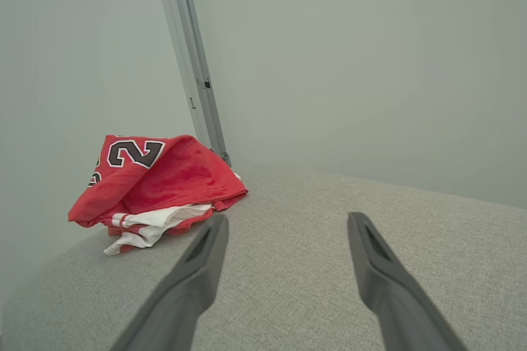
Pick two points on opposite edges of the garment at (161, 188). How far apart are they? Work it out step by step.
True span ≈ 18.7 cm
Edges: (96, 168), (225, 209)
Span in the image = √((225 - 96)² + (209 - 168)²) = 135 px
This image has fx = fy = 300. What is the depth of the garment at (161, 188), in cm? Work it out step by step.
Depth = focal length × true span / span in the image = 300 × 18.7 / 135 = 41.6 cm
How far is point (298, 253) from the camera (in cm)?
33.6
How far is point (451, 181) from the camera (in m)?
0.687
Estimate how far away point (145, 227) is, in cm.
38.9
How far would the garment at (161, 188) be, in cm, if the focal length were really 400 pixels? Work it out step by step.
Depth = focal length × true span / span in the image = 400 × 18.7 / 135 = 55.4 cm
